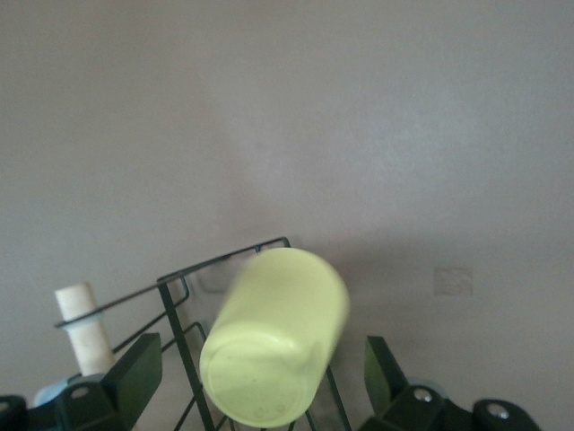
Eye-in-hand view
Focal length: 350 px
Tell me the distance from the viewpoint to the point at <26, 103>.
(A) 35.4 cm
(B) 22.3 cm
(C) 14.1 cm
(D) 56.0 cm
(A) 35.4 cm
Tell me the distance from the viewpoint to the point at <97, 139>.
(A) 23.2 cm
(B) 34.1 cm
(B) 34.1 cm
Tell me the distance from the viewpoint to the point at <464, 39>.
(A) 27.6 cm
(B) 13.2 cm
(A) 27.6 cm
